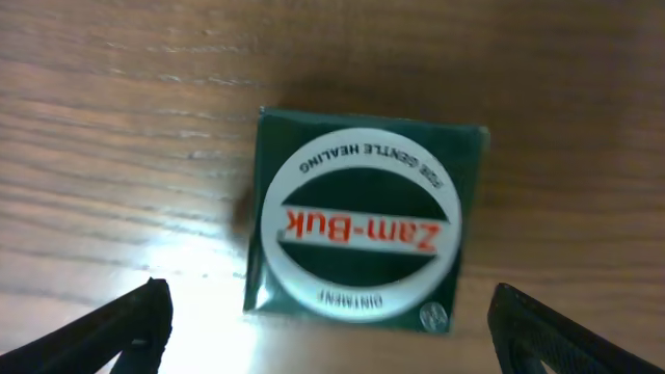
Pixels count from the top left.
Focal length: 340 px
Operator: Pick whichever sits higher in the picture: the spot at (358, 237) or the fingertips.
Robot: The spot at (358, 237).
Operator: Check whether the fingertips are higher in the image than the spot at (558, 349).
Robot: Yes.
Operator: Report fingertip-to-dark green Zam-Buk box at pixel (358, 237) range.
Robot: 2.2cm.
